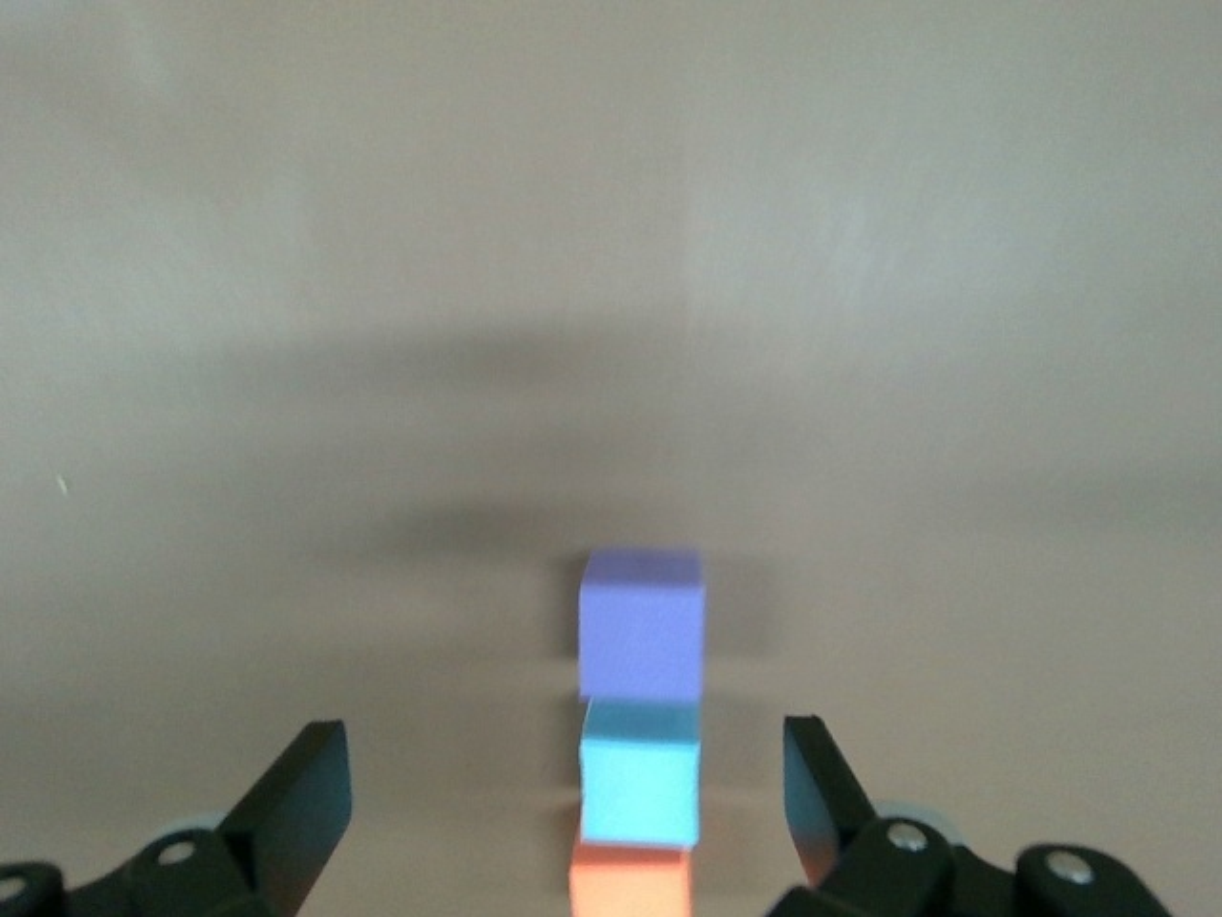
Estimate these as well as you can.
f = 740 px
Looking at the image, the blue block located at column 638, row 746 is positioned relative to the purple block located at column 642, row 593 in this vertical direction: down.
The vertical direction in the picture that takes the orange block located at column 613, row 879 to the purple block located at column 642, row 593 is up.
